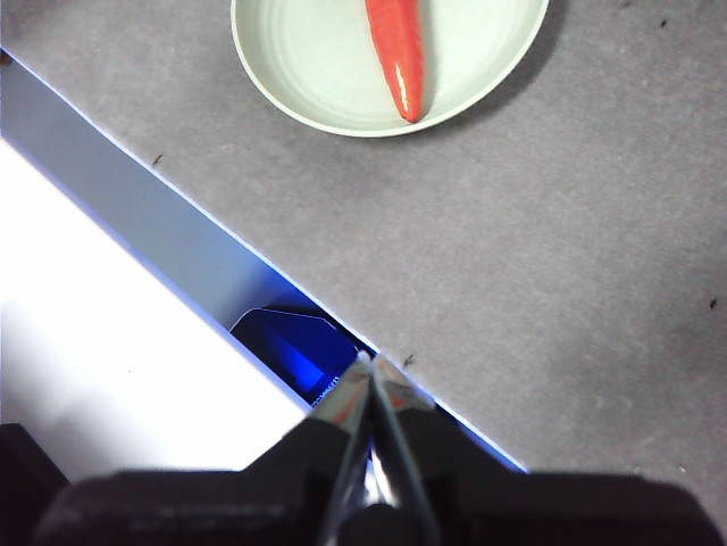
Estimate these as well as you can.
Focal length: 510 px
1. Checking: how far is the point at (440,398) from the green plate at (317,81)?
Best guess: 21.6 cm.
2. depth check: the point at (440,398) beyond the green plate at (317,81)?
No
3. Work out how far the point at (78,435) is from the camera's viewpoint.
The camera is 32.4 cm from the point at (78,435).
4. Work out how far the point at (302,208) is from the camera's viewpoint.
The camera is 32.6 cm from the point at (302,208).
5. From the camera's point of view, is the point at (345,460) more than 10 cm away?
No
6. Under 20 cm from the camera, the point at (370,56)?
No
